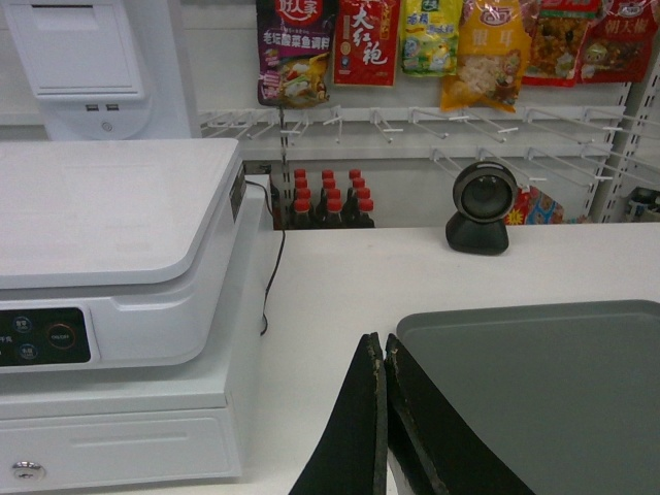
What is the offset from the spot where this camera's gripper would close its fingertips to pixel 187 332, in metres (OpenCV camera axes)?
(-0.104, 0.026, 0.163)

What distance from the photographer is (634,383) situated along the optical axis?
0.415 metres

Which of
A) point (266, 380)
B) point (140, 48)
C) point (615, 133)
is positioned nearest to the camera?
point (266, 380)

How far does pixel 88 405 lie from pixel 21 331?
64 millimetres

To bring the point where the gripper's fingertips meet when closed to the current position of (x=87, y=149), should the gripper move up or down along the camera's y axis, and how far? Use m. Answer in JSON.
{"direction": "up", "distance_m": 0.139}

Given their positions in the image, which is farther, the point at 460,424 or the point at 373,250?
the point at 373,250

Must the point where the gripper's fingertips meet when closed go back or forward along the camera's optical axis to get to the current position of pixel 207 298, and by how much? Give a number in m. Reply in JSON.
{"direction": "forward", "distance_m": 0.193}

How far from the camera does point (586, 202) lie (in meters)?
1.211

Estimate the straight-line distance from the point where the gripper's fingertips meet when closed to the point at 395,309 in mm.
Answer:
430

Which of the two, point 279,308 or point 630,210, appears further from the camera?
point 630,210

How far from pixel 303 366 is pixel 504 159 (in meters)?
0.921

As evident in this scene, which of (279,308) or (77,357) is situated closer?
(77,357)

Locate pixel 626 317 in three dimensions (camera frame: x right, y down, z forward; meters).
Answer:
(0.348, 0.075, 0.505)

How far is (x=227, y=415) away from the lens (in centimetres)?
28.6

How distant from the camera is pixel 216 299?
1.042 ft

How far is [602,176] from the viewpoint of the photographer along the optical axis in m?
1.179

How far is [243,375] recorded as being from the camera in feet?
1.120

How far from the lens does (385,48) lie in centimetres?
93.6

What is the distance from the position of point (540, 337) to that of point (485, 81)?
71.6cm

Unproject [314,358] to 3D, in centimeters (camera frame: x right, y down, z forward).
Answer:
(-2.7, 11.0, 44.8)

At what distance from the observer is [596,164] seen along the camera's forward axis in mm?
1160

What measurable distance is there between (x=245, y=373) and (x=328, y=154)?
816 mm

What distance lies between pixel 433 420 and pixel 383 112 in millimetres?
1036

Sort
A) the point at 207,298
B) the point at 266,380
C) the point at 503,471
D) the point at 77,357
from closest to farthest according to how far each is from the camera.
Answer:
the point at 503,471 < the point at 77,357 < the point at 207,298 < the point at 266,380

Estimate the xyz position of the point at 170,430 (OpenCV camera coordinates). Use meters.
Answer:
(-0.115, 0.120, 0.285)

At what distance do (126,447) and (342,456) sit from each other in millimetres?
288

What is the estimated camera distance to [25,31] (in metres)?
0.455
